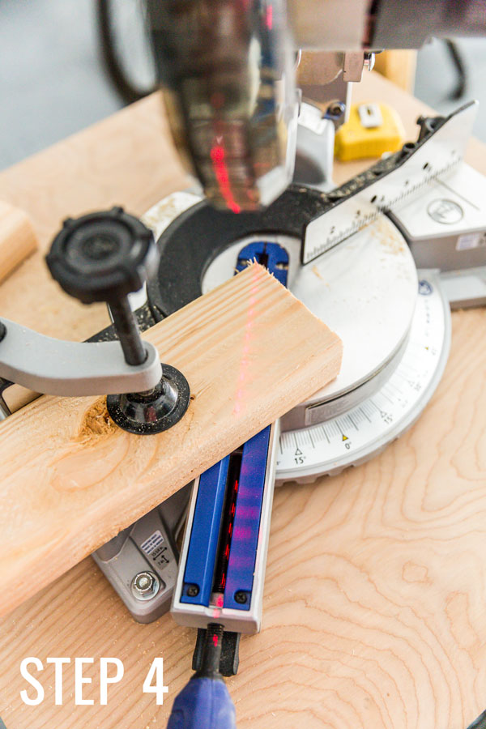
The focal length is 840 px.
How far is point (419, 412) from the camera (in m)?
0.62
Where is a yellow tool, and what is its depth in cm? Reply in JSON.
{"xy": [369, 132], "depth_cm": 79.6}
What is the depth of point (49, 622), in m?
0.56
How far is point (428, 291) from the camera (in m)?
0.69
